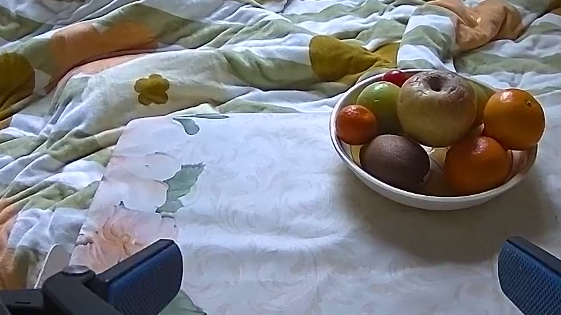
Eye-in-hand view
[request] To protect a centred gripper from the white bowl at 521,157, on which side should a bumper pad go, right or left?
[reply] Right
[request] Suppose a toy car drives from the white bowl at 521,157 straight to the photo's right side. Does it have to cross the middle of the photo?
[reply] No
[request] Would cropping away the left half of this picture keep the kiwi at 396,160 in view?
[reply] Yes
